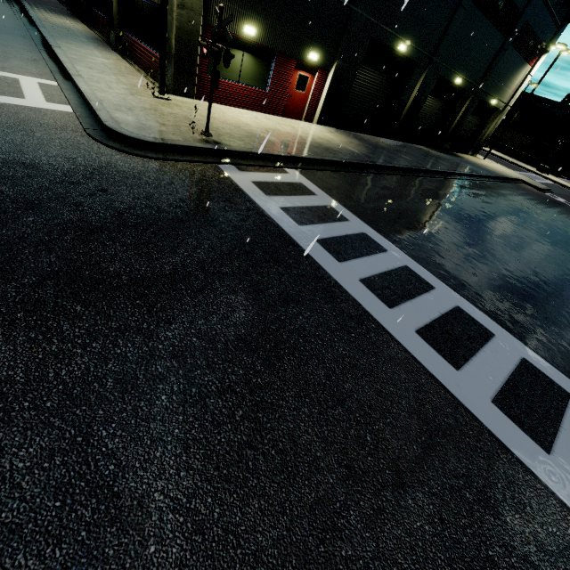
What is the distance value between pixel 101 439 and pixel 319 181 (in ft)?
29.4

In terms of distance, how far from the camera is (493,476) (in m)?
3.32

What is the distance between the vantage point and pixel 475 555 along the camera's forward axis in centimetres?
266

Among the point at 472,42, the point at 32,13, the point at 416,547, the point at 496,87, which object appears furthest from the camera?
the point at 496,87

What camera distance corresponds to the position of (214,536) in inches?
87.4

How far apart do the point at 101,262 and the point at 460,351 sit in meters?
5.83

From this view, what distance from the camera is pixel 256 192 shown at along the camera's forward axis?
7.30 metres

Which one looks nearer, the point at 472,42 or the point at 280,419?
the point at 280,419

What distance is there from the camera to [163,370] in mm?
3084

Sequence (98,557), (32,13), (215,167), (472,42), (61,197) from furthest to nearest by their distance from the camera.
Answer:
(472,42) → (32,13) → (215,167) → (61,197) → (98,557)

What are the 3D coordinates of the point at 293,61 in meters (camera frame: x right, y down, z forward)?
(0.39, -10.37, 13.20)

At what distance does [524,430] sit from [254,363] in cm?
392

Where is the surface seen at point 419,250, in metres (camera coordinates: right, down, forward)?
(3.60, -0.92, 7.66)

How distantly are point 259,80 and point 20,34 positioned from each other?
1031 centimetres

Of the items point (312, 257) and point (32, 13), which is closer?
point (312, 257)

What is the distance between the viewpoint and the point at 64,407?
2561 millimetres

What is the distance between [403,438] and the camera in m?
3.34

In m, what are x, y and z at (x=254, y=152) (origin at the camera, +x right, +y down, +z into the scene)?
(-0.95, -4.10, 8.83)

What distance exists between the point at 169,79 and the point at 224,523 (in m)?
13.6

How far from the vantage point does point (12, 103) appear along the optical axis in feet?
22.6

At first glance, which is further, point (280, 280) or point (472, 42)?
point (472, 42)

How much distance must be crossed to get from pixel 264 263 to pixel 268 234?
1023 millimetres

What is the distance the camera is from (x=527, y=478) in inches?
135
